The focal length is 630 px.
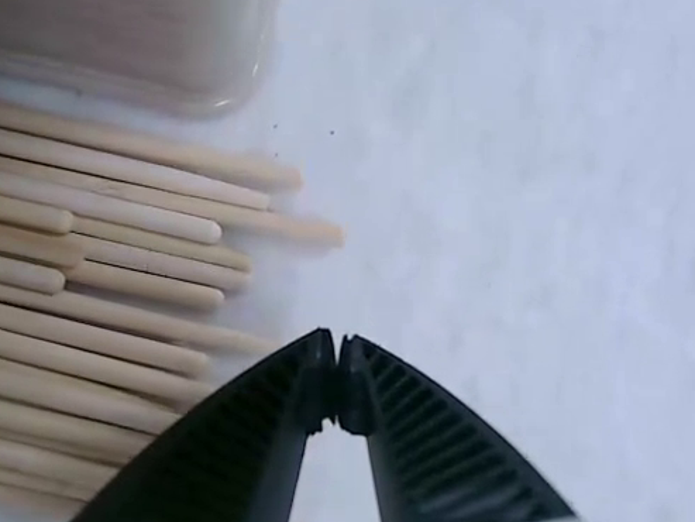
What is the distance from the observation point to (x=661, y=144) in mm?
193

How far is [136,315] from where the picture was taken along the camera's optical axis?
0.16m

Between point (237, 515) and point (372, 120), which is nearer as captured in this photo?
point (237, 515)

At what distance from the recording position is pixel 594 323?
177mm

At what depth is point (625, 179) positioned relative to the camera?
188mm

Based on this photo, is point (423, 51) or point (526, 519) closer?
point (526, 519)

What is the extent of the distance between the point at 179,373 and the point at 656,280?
13.6 cm

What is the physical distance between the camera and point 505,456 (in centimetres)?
9.7

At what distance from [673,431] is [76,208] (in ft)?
0.56

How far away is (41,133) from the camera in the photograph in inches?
6.40

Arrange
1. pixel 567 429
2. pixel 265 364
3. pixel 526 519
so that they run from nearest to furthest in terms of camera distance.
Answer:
pixel 526 519 → pixel 265 364 → pixel 567 429

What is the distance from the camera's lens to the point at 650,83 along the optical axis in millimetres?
197

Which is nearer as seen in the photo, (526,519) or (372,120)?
(526,519)

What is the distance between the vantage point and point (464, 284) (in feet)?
0.57

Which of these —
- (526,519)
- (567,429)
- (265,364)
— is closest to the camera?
(526,519)

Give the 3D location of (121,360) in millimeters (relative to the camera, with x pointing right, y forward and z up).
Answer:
(-54, 157, -24)

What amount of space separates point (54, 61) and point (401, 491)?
135mm

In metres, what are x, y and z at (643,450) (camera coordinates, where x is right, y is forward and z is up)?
(0.082, 0.171, -0.053)

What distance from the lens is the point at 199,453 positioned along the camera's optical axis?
98 millimetres

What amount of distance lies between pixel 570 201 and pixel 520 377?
2.14 inches

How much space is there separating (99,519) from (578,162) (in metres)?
0.16

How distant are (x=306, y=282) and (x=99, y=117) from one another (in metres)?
0.07

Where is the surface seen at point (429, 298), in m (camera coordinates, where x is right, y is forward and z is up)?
(0.022, 0.172, -0.010)
